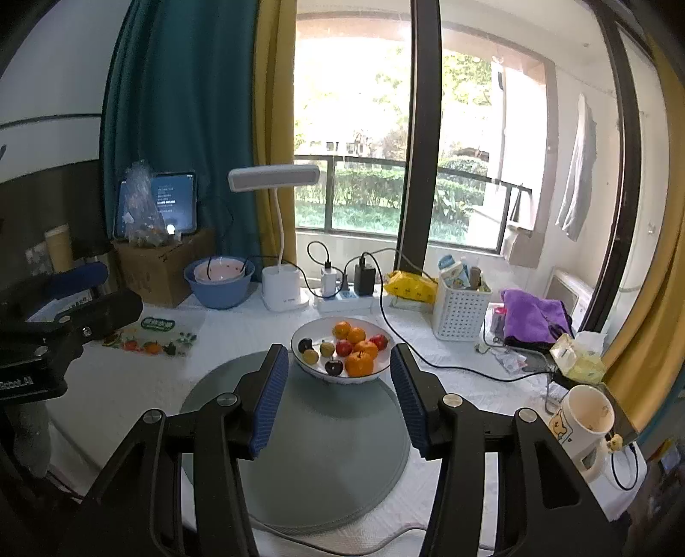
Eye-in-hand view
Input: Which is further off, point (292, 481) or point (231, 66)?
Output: point (231, 66)
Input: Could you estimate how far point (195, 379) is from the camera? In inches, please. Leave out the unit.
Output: 13.9
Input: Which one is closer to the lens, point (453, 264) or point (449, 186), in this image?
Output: point (453, 264)
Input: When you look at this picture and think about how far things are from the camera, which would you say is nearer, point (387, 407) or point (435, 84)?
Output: point (387, 407)
